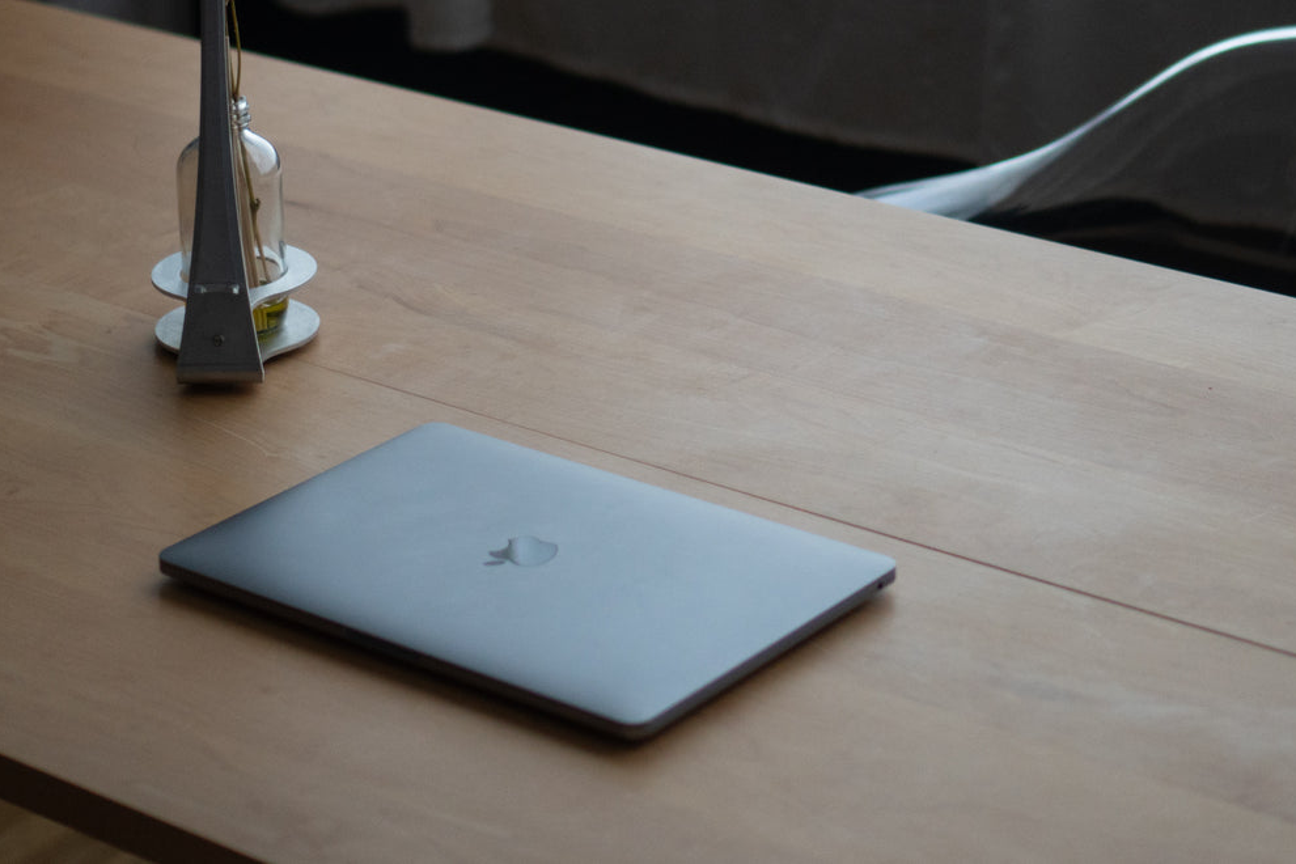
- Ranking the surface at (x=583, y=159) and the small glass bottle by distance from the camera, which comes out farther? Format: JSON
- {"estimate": "surface at (x=583, y=159)"}
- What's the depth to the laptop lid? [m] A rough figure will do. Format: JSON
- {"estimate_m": 1.6}
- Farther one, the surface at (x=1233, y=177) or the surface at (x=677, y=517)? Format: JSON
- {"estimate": "surface at (x=1233, y=177)"}
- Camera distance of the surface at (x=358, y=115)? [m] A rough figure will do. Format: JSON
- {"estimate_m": 2.3}
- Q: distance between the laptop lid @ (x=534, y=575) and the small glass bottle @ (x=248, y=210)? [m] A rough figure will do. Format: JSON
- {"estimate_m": 0.3}
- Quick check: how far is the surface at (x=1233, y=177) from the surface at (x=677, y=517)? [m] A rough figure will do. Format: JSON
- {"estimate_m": 0.7}
